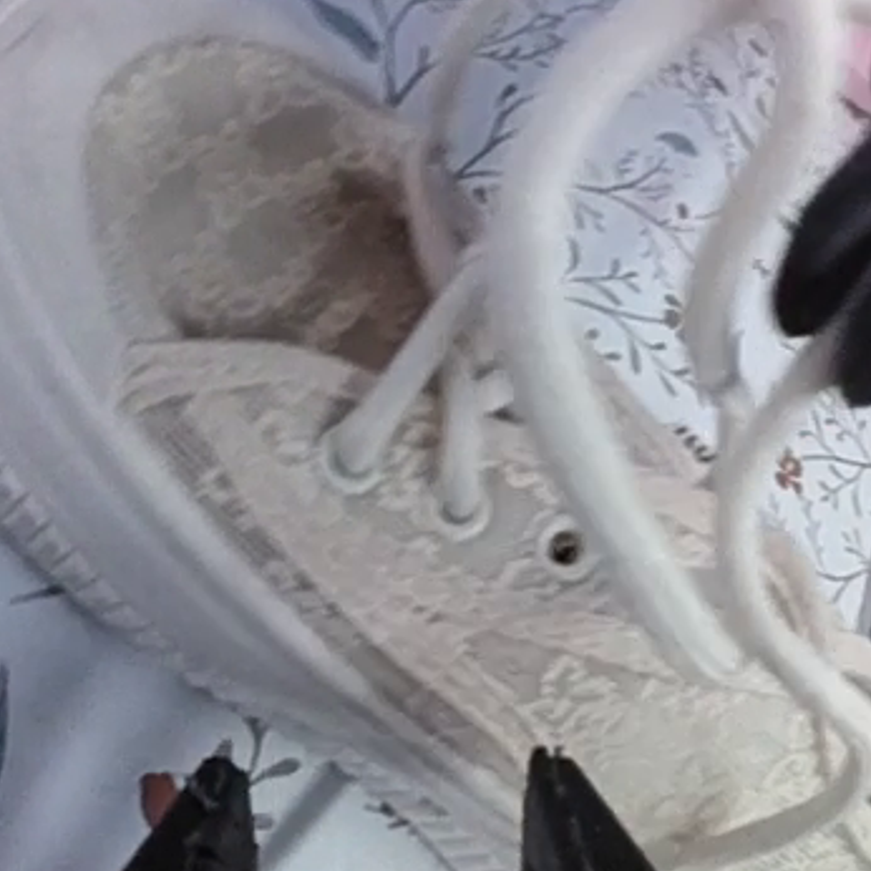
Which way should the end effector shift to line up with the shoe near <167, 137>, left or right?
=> left
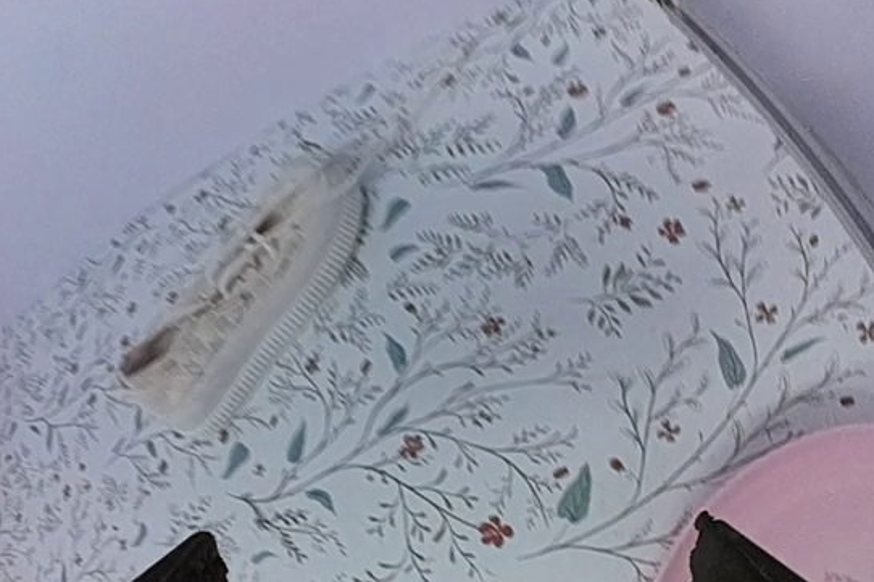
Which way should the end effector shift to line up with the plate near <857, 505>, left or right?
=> right
